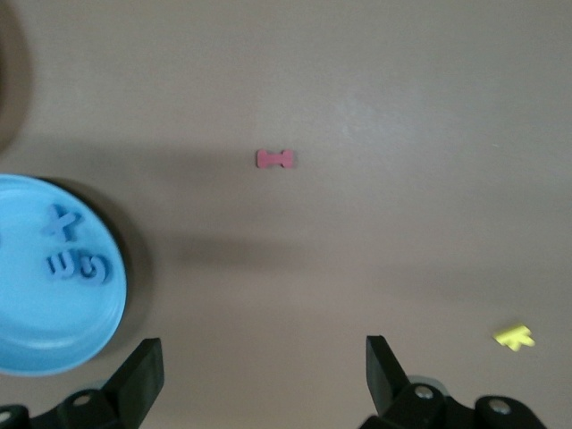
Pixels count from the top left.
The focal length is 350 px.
Operator: Say whether the arm needs to shift left or right to align with the round blue plastic plate near (63, 268). Tell me briefly.
Robot: Left, I think.
Operator: How much farther forward along the gripper's axis is the round blue plastic plate near (63, 268) than the fingertips? Tell me briefly.
Robot: 16.8 cm along the approach axis.
